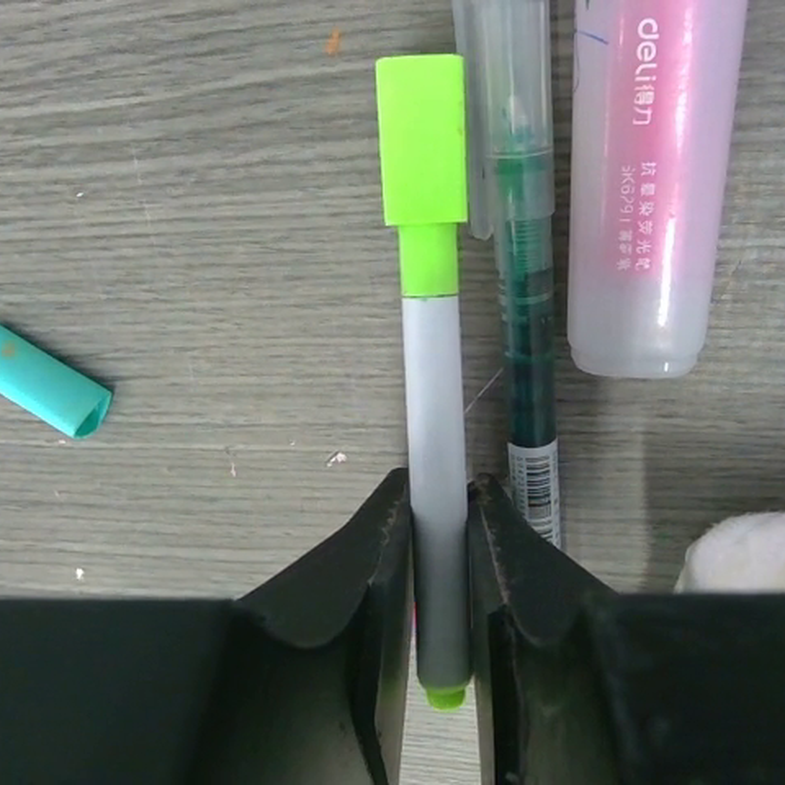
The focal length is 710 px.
Placing cropped thumbnails of the small teal pen cap at <33, 380> and the bright green cap at <422, 77> side by side in their original left-to-right order, which would be at the right end, the small teal pen cap at <33, 380> or the bright green cap at <422, 77>?
A. the bright green cap
B. the small teal pen cap
Answer: A. the bright green cap
If you tore the picture into two strips with a vertical tear separating the bright green cap at <422, 77> from the small teal pen cap at <33, 380>, which strip would the small teal pen cap at <33, 380> be on, the left or right strip?
A. left
B. right
Answer: A. left
If a radar at the camera scanned the scene, which of the bright green cap at <422, 77> or the small teal pen cap at <33, 380> would give the longer echo delay?
A. the small teal pen cap
B. the bright green cap
Answer: A. the small teal pen cap
If this photo were rotated 180 degrees, which would then sit nearer the bottom edge, the bright green cap at <422, 77> or the small teal pen cap at <33, 380>?
A. the bright green cap
B. the small teal pen cap
Answer: A. the bright green cap
Suppose the image is a map with north at the bottom. Is the small teal pen cap at <33, 380> north of the bright green cap at <422, 77>?
A. yes
B. no
Answer: A. yes
